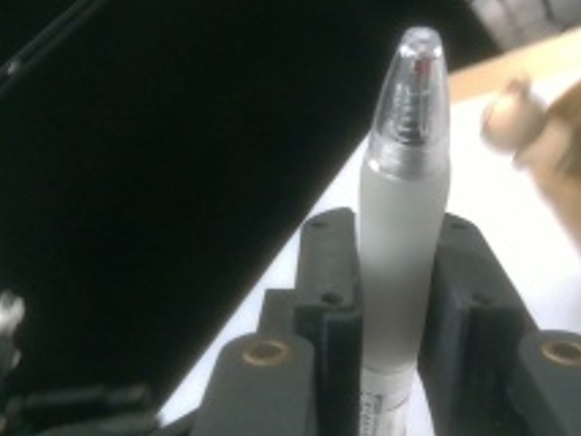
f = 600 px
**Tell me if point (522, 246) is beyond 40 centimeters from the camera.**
no

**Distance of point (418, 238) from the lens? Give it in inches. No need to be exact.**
3 inches

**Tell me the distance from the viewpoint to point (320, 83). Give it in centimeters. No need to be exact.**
144 centimeters

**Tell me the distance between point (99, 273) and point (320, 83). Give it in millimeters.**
670 millimeters

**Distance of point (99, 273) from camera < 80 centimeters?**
no

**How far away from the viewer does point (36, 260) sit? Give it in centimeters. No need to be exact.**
118 centimeters

